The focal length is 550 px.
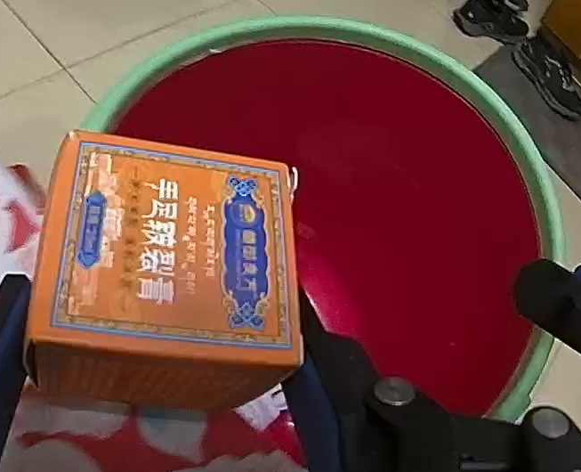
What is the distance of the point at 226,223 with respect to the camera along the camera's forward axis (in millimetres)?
105

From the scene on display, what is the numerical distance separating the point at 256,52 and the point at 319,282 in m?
0.23

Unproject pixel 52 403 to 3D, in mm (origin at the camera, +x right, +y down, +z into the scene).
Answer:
(-61, 47, 133)

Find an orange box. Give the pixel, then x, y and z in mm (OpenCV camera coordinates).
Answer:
(165, 272), at (-22, 7, 98)

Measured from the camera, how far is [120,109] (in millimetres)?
232

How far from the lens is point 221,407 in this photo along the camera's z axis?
124 millimetres

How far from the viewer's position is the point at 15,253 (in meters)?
0.15

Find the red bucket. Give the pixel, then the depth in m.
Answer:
(343, 183), 0.383 m

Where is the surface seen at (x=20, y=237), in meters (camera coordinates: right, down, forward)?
(-0.081, 0.002, 0.152)

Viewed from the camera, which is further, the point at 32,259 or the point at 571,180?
the point at 571,180

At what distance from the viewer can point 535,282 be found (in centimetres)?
16.4

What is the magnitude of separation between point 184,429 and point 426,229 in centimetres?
25.4

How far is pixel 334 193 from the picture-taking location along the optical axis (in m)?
0.40

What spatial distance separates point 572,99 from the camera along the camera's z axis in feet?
4.38

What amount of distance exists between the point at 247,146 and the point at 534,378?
0.719 ft

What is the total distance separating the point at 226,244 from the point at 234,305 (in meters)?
0.01

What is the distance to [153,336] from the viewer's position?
9.2 cm

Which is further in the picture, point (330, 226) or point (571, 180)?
point (571, 180)
